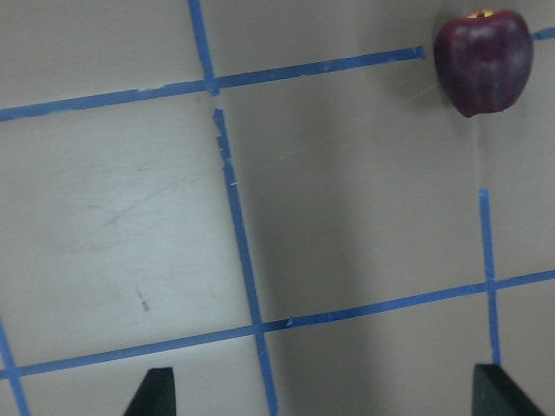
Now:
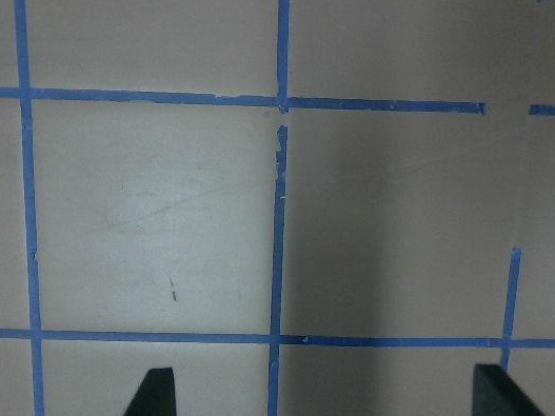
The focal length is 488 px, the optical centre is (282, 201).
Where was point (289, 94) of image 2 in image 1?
[216, 74]
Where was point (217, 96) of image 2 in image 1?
[141, 90]
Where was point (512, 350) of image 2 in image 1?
[498, 291]
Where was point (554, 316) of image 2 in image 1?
[534, 248]
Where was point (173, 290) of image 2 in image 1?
[142, 300]
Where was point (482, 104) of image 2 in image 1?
[419, 48]
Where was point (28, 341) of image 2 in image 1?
[7, 382]
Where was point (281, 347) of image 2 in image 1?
[266, 335]
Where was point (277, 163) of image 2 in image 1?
[220, 150]
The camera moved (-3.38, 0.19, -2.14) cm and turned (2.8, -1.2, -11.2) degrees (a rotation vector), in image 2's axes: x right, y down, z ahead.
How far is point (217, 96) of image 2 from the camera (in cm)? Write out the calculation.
Match in image 1: (141, 90)
Lens distortion: small
With the camera's turn undone = (141, 90) rotated by (-2.8, 1.2, 11.2) degrees = (175, 91)
Parallax in x = 175 - 217 = -42 px
Pixels from centre = 175 - 282 = -107 px
Depth = (focal length × move right - pixels from centre × move ahead) / parallax = (488 × (-3.38) - (-107) × (-2.14)) / (-42) = (-1649.44 - 228.98) / (-42) = -1878.42 / (-42) = 44.7 cm
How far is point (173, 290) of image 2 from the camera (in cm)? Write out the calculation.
Match in image 1: (142, 300)
Lens distortion: small
With the camera's turn undone = (142, 300) rotated by (-2.8, 1.2, 11.2) degrees = (133, 296)
Parallax in x = 133 - 173 = -40 px
Pixels from centre = 133 - 282 = -149 px
Depth = (focal length × move right - pixels from centre × move ahead) / parallax = (488 × (-3.38) - (-149) × (-2.14)) / (-40) = (-1649.44 - 318.86) / (-40) = -1968.3 / (-40) = 49.2 cm
